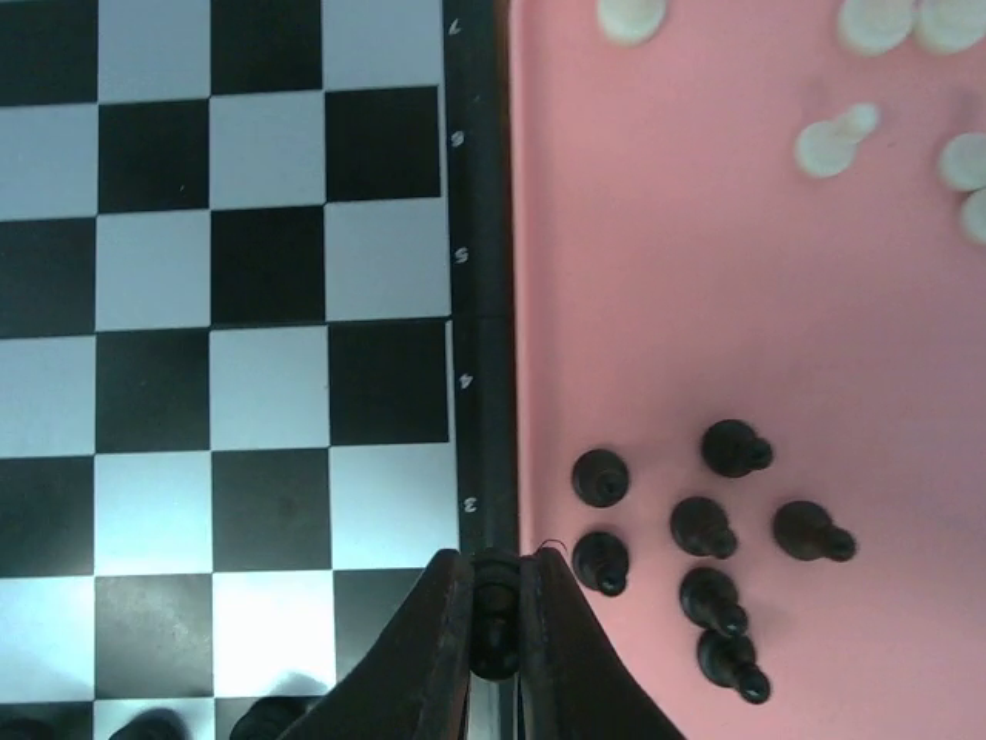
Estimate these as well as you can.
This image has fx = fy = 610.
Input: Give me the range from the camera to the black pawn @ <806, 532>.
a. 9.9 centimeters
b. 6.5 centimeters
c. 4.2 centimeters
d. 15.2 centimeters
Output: d
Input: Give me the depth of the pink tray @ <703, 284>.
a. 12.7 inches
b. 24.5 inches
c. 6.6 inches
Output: c
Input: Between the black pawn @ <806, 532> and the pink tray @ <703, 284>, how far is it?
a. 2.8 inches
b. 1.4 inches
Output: a
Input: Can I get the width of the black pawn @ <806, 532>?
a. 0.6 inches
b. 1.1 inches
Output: a
